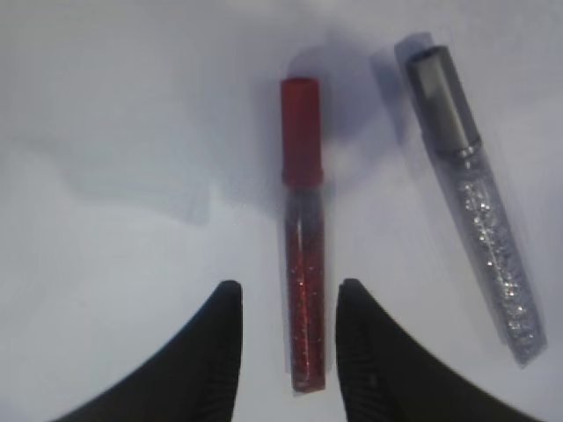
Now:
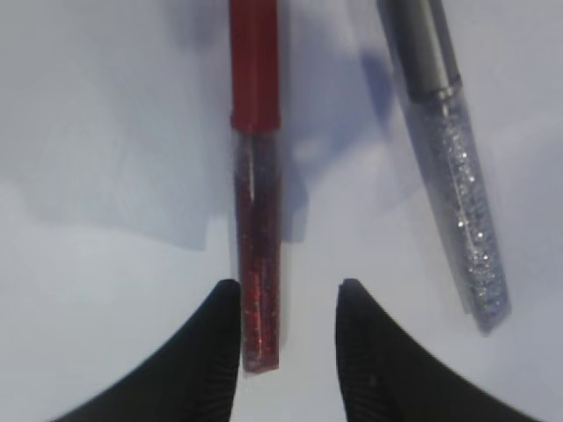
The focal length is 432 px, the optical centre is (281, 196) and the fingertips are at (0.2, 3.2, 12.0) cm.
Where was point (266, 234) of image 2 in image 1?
[312, 272]
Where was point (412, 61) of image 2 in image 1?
[436, 126]
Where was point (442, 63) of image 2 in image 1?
[462, 127]
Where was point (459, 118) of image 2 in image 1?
[481, 172]
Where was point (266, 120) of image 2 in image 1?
[309, 175]
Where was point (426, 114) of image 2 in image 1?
[451, 169]
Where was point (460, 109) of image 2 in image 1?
[481, 165]
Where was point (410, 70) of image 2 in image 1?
[435, 134]
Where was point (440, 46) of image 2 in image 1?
[458, 114]
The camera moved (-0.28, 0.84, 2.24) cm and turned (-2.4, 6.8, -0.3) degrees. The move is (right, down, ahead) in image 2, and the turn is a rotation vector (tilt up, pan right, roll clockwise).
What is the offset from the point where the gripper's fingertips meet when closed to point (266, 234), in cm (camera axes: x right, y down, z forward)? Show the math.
In image 1: (312, 272)
Lens distortion: small
Corrected for the turn = (312, 272) rotated by (2.4, -6.8, 0.3) degrees = (260, 253)
Disparity in y = 253 - 234 = 19 px
Pixels from centre = 253 - 196 = 57 px
Depth = (focal length * move down - pixels from centre * move ahead) / disparity = (432 * 0.84 - 57 * 2.24) / 19 = (362.88 - 127.68) / 19 = 235.2 / 19 = 12.4 cm
Right of the camera = (x - centre x) * depth / focal length = (266 - 281) * 12.4 / 432 = -0.4 cm
Down from the camera = (y - centre y) * depth / focal length = (234 - 196) * 12.4 / 432 = 1.1 cm
From the fingertips = (right, down, depth) - fingertips = (-0.4, 1.1, 12.4) - (0.2, 3.2, 12.0) = (-0.6, -2.1, 0.4) cm
Between the fingers? no
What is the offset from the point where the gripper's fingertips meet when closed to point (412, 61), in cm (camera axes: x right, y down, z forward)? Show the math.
In image 1: (436, 126)
Lens distortion: small
Corrected for the turn = (436, 126) rotated by (2.4, -6.8, 0.3) degrees = (382, 111)
Disparity in y = 111 - 61 = 50 px
Pixels from centre = 111 - 196 = -85 px
Depth = (focal length * move down - pixels from centre * move ahead) / disparity = (432 * 0.84 - (-85) * 2.24) / 50 = (362.88 - (-190.4)) / 50 = 553.28 / 50 = 11.1 cm
Right of the camera = (x - centre x) * depth / focal length = (412 - 281) * 11.1 / 432 = 3.4 cm
Down from the camera = (y - centre y) * depth / focal length = (61 - 196) * 11.1 / 432 = -3.5 cm
From the fingertips = (right, down, depth) - fingertips = (3.4, -3.5, 11.1) - (0.2, 3.2, 12.0) = (3.2, -6.7, -0.9) cm
Between the fingers? no
